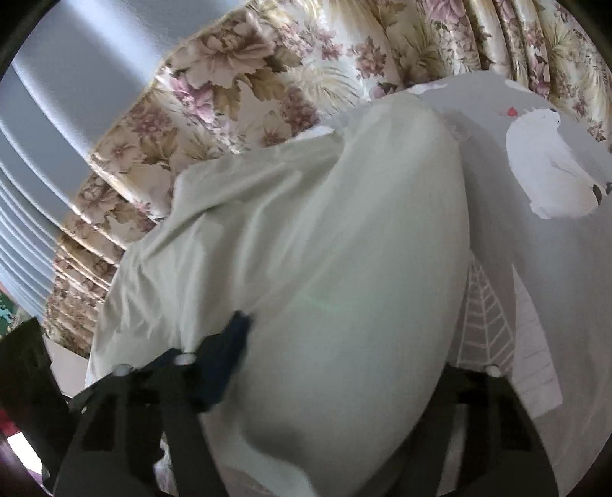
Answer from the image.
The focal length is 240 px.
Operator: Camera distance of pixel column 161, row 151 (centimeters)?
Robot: Close to 40.4 cm.
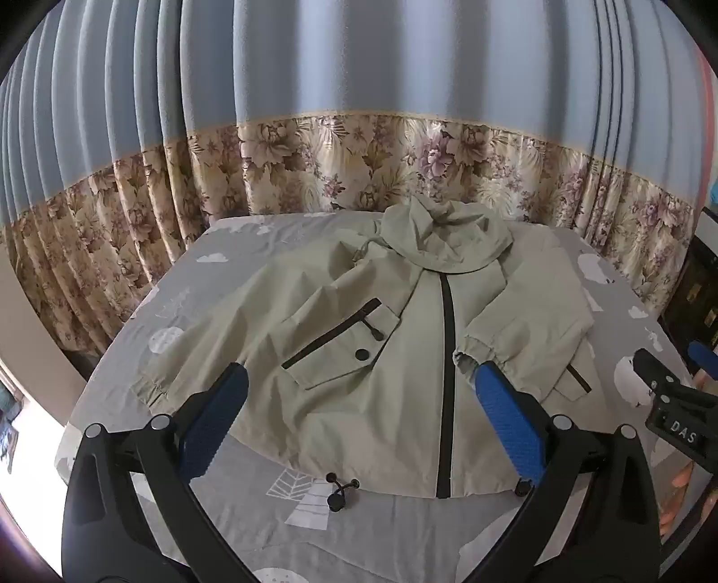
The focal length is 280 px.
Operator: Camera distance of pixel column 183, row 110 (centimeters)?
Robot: Close to 49.3 cm.
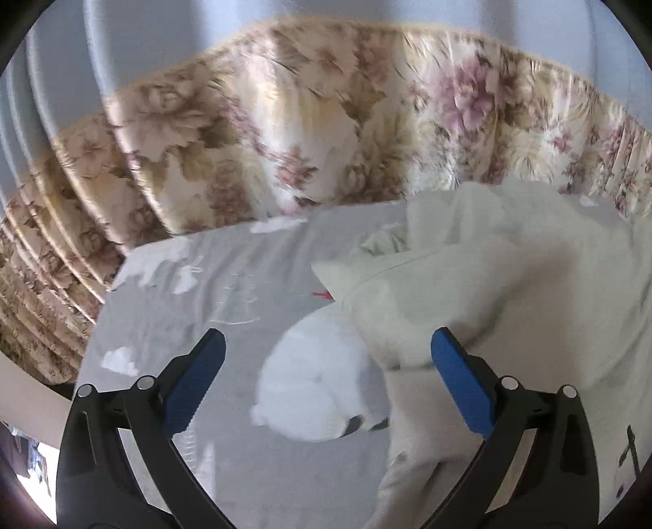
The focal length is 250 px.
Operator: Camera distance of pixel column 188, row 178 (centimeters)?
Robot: Close to 33.1 cm.
